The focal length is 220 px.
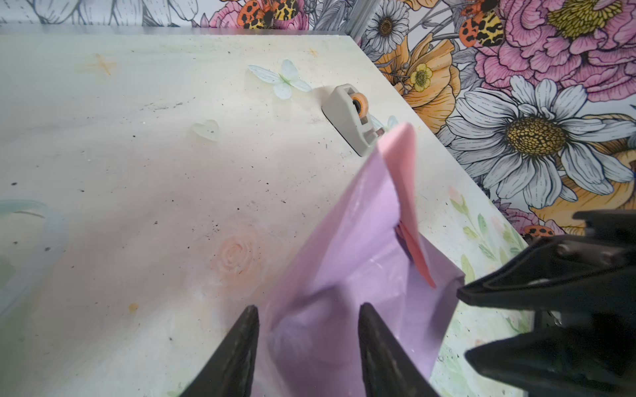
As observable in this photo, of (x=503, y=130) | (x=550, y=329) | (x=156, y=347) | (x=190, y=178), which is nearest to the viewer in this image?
(x=550, y=329)

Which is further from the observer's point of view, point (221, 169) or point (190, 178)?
point (221, 169)

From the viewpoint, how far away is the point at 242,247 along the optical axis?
0.795ft

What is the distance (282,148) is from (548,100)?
0.581m

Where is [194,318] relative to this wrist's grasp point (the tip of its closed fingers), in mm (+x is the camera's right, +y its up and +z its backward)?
(-101, -55, -103)

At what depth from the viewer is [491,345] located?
121 millimetres

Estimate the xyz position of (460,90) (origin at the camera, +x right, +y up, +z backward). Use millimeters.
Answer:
(386, 240, -570)

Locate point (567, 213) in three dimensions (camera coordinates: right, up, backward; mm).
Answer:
(601, -50, -521)

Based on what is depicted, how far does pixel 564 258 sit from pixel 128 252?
0.315 m

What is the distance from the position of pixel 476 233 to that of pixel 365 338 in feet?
1.615

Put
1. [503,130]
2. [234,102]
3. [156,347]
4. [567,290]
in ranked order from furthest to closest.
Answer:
[503,130], [234,102], [156,347], [567,290]

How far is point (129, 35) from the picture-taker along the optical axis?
310mm

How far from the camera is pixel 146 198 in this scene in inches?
8.83

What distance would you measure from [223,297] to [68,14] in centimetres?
39.0

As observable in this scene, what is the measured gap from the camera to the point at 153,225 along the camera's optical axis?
0.216 m

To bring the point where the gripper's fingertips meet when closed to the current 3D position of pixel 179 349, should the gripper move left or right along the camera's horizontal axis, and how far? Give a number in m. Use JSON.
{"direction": "left", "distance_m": 0.107}

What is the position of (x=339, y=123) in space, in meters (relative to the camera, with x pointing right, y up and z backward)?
(0.053, 0.114, -0.403)

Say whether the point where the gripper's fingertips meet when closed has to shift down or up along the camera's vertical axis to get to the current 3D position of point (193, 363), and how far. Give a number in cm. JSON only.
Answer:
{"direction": "down", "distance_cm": 8.2}

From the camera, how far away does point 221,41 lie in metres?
0.386

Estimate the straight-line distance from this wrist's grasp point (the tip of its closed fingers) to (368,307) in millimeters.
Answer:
26

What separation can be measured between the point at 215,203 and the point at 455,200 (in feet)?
1.563

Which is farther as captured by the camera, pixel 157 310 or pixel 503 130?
pixel 503 130

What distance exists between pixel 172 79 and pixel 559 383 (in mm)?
424

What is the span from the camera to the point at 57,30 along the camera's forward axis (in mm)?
276

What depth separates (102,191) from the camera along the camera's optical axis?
21.1 centimetres

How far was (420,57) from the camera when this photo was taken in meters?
0.603

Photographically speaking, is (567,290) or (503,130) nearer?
(567,290)
